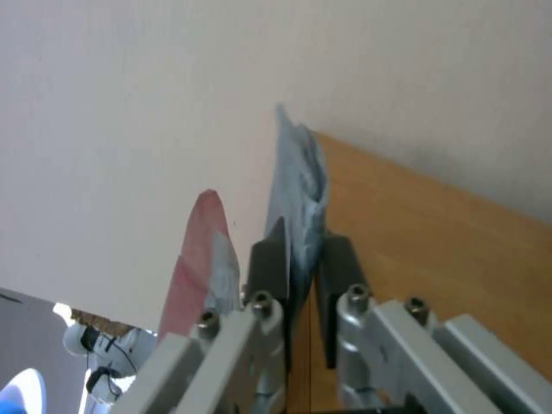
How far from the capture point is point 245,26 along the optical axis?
0.307 metres

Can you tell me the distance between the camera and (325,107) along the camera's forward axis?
1.136 feet

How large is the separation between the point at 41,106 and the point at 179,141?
173 millimetres

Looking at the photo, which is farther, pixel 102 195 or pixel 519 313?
pixel 102 195

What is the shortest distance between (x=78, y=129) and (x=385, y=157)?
0.408 meters

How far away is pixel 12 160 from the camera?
0.385 meters

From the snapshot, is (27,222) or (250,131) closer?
(250,131)

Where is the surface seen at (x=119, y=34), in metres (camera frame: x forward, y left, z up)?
(0.312, 0.178, 0.145)

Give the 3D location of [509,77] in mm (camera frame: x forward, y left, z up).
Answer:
(330, -277, 115)

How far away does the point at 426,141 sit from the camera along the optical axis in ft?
1.200

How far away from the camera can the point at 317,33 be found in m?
0.309

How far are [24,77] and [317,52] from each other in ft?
1.155

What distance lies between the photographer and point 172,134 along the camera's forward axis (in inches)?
14.36

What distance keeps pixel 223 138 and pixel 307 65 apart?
0.127 metres

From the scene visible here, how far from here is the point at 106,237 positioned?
446mm

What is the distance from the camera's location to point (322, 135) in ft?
1.159

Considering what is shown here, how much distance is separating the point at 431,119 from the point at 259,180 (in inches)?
9.11

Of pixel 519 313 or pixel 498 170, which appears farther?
pixel 498 170

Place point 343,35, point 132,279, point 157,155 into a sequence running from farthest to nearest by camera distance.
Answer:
point 132,279 > point 157,155 > point 343,35

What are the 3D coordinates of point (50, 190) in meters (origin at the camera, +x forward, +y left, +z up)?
(0.407, 0.336, 0.017)

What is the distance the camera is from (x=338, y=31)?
308mm

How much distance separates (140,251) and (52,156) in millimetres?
158

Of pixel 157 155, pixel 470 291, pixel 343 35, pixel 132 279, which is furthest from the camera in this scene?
pixel 132 279
